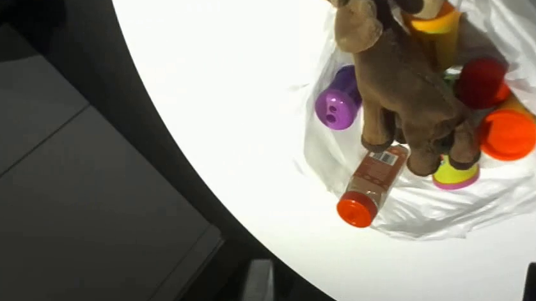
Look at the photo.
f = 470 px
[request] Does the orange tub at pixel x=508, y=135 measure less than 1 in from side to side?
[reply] nope
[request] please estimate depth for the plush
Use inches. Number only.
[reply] 14.2
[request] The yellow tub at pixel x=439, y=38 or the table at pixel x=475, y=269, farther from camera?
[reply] table
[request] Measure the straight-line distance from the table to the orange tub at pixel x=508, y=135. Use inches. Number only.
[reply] 11.9
